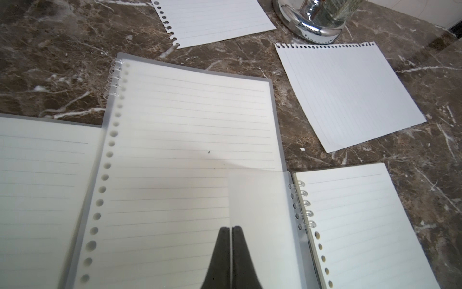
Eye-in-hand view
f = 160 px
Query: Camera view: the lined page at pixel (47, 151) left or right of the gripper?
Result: left
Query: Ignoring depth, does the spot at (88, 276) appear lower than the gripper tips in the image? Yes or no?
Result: yes
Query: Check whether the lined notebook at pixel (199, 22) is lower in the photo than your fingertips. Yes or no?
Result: no
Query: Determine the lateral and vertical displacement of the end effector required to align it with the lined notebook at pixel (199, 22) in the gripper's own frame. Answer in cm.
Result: left 4.3 cm, then up 13.0 cm
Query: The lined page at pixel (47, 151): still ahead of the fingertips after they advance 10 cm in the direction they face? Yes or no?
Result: no
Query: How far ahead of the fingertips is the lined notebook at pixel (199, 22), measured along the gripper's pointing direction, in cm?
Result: 22.7 cm
